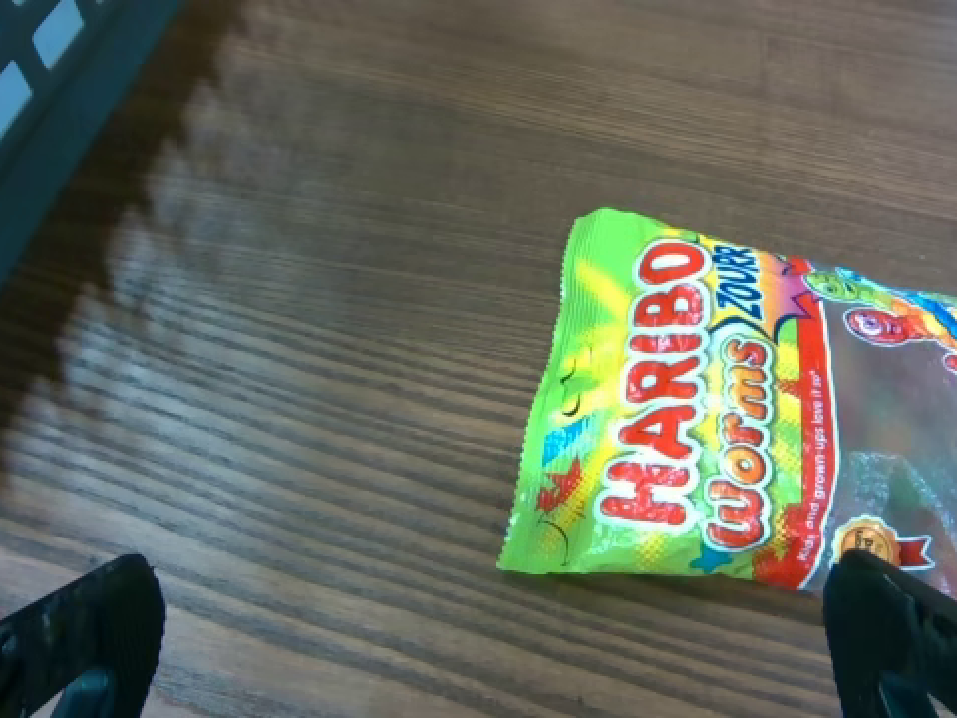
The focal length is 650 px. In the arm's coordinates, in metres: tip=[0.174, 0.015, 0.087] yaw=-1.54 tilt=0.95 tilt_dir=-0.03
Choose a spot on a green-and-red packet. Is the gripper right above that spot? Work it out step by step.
Green-and-red packet: at (796, 411)
Spot straight below the gripper: (464, 644)
Offset right in the picture ≈ 0.091 m
Offset up in the picture ≈ 0.059 m
Picture right, in the arm's axes = (cos(yaw), sin(yaw)) = (cos(-1.54), sin(-1.54)) = (0.031, -1.000)
Picture up, in the arm's axes = (-sin(yaw), cos(yaw)) = (1.000, 0.031)
Move = offset right × picture right + offset up × picture up = 0.091 × (0.031, -1.000) + 0.059 × (1.000, 0.031) = (0.062, -0.089) m
Goal = tip + move = (0.174, 0.015) + (0.062, -0.089) = (0.236, -0.074) m
Distance to move = √(0.062² + (-0.089)²) = 0.108 m
Lined up (within 0.02 m)? 0.108 ≥ 0.02, so no
